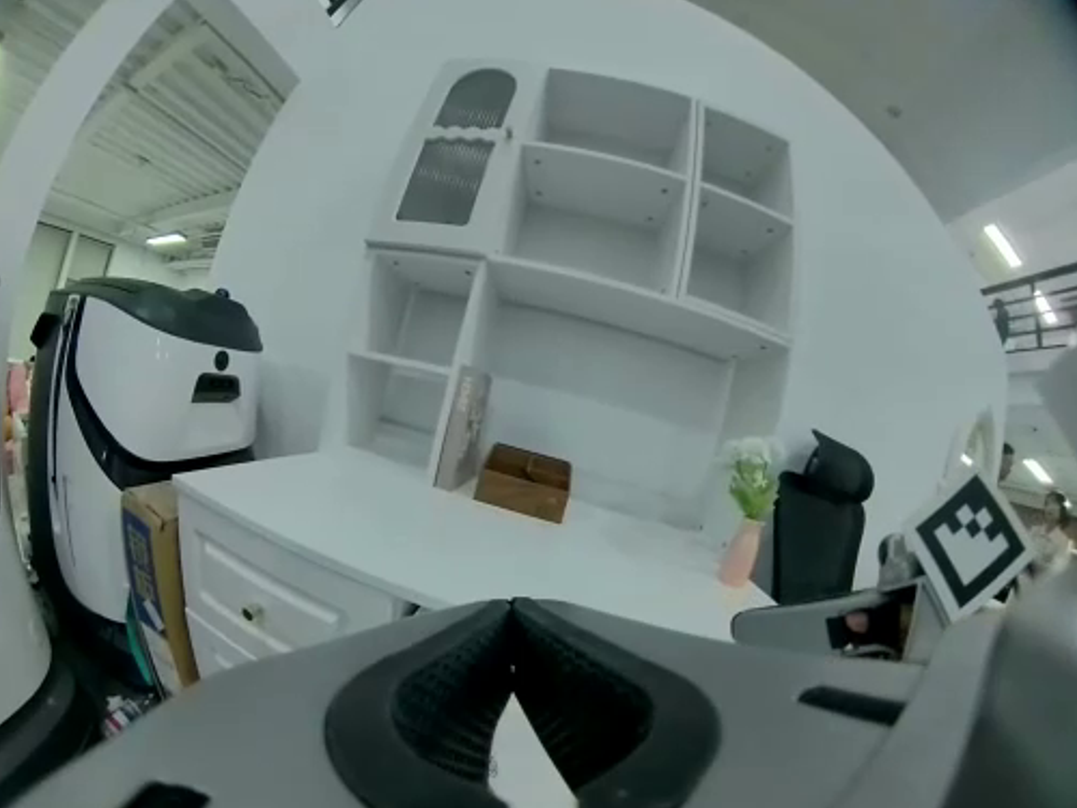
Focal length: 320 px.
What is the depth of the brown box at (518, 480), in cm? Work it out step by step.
True size ≈ 18.1 cm
Endpoints: (482, 470), (567, 494)
Size in pixels = √((567 - 482)² + (494 - 470)²) = 88 px
Distance = focal length × true size / size in pixels = 320 × 18.1 / 88 = 65.8 cm
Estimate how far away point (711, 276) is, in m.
0.776
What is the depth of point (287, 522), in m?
0.362
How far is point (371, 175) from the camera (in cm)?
83.6
